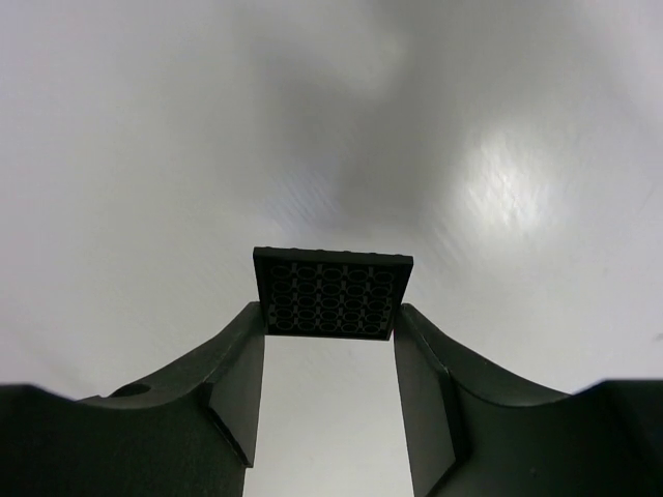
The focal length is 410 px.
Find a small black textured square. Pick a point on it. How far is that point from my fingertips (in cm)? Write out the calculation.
Where the fingertips would meet: pixel (331, 312), depth ≈ 14.9 cm
Small black textured square: pixel (316, 292), depth ≈ 13.4 cm
Forward = object depth − fingertip depth = 13.4 − 14.9 = -1.5 cm
Right of the fingertips ≈ -0.5 cm
Down from the fingertips ≈ -0.9 cm
Total distance = √(forward² + right² + down²) = √((-1.5)² + (-0.5)² + (-0.9)²) = 1.8 cm
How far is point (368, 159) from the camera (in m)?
0.183
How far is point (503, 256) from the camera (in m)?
0.190
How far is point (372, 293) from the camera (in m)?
0.132
